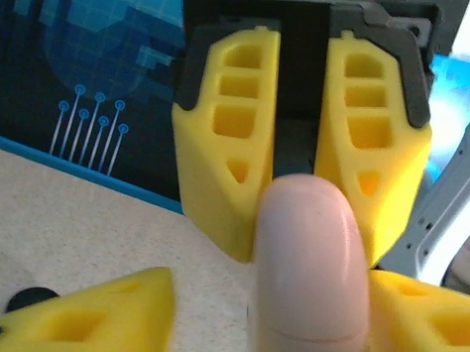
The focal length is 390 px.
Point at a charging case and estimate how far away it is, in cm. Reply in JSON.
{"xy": [308, 277], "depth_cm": 6.6}
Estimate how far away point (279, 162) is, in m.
0.16
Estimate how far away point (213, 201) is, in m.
0.09
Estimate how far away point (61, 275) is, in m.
0.44
